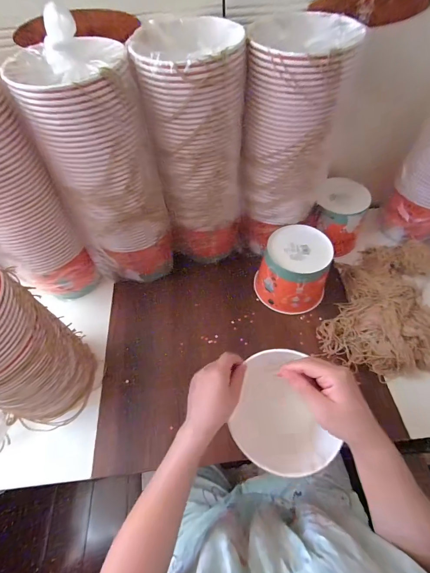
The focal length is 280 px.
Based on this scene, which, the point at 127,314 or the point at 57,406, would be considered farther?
the point at 127,314

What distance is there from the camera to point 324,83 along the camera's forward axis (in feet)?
1.258

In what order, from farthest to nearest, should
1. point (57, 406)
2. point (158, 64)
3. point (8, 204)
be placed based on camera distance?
point (57, 406)
point (8, 204)
point (158, 64)

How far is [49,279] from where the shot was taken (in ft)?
1.980

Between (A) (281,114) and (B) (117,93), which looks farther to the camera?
(A) (281,114)

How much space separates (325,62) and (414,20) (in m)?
0.378

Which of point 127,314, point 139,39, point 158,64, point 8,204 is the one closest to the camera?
point 158,64

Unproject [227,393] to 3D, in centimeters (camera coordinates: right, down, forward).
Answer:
(1.6, 14.3, 37.4)

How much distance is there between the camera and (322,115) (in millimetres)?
423

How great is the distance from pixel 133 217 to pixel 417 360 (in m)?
0.612

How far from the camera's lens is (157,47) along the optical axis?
1.416 feet

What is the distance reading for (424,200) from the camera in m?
0.618

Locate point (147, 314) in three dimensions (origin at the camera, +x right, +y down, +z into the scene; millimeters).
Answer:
(-156, 65, 649)

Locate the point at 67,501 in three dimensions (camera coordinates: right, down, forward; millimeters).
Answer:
(-310, 453, 593)

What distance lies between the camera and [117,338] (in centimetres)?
61.1

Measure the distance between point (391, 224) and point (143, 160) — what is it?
24.20 inches

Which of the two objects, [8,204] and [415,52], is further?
[415,52]

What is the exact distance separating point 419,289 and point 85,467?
80.2cm

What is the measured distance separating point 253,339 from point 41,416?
44.0 cm

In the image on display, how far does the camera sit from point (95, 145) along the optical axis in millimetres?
410

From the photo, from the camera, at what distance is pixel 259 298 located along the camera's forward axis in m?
0.663

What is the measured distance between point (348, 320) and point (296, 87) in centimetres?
43.9

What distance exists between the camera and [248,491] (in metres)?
0.561
